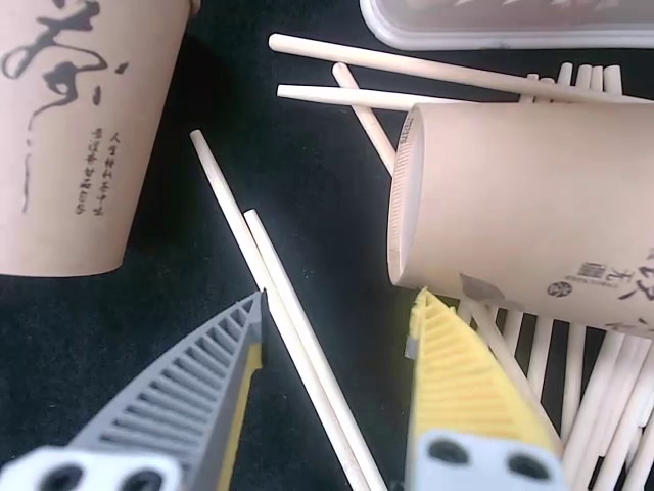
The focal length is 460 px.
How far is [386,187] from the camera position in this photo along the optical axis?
174 millimetres

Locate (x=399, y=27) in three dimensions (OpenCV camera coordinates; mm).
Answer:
(30, -77, 169)

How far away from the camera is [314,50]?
173 millimetres

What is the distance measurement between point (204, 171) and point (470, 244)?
104 millimetres

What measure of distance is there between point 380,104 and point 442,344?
0.097 meters

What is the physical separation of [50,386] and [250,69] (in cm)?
14.1

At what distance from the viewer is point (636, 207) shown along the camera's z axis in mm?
106

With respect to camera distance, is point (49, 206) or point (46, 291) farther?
point (46, 291)

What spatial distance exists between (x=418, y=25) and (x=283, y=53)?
0.050 m

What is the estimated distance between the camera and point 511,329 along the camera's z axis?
6.66 inches

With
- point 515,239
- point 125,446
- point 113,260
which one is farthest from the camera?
point 113,260

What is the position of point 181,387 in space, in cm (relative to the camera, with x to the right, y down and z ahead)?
(-2.6, 2.9, 9.1)

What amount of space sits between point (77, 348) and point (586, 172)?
17.5 cm

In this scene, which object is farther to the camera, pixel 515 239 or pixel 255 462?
pixel 255 462

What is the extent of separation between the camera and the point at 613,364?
6.53 inches

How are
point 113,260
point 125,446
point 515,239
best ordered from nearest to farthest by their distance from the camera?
point 125,446, point 515,239, point 113,260

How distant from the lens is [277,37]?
17.5 cm

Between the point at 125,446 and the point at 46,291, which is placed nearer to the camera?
the point at 125,446

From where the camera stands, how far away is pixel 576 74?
0.565ft

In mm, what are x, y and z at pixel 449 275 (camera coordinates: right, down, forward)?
(36, 10, 124)

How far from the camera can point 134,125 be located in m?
0.141

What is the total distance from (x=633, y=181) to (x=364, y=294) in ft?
0.303

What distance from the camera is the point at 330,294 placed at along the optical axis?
0.173 meters
